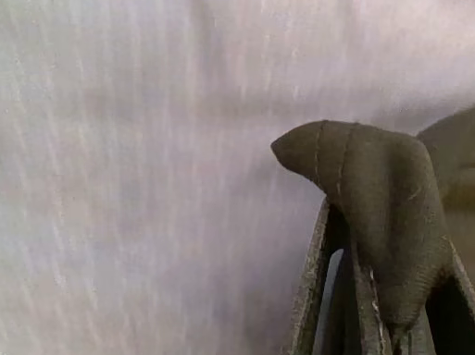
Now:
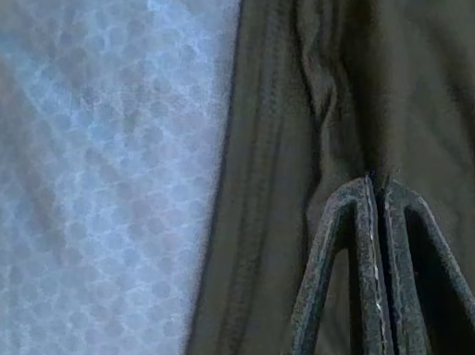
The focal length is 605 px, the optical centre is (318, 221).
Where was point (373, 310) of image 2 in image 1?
on the gripper
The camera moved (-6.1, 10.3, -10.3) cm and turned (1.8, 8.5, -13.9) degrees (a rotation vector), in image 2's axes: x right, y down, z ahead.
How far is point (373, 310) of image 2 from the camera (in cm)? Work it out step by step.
In image 1: it moves with the camera, so can't triangulate
Depth: about 9.6 cm
